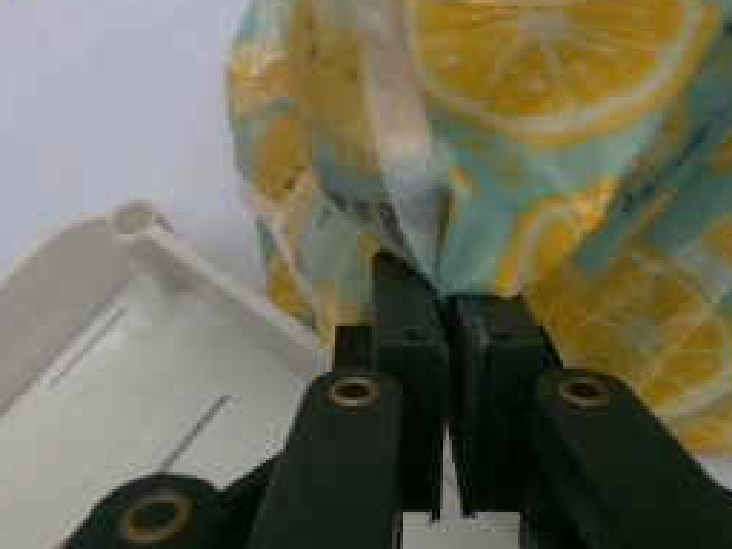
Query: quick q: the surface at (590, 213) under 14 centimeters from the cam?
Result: Yes.
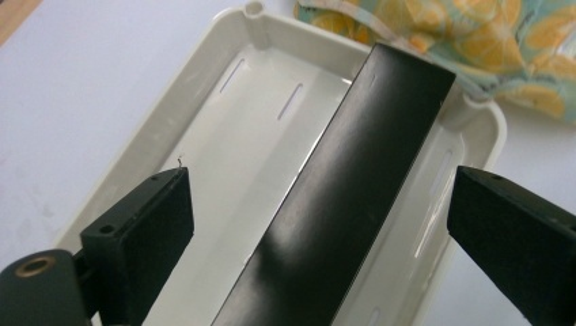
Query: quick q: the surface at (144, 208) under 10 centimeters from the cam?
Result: Yes.
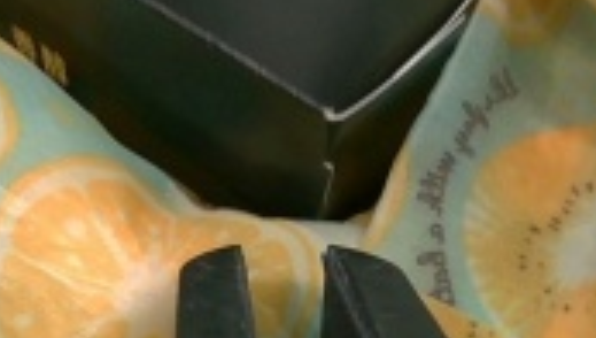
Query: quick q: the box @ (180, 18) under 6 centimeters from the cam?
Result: No.
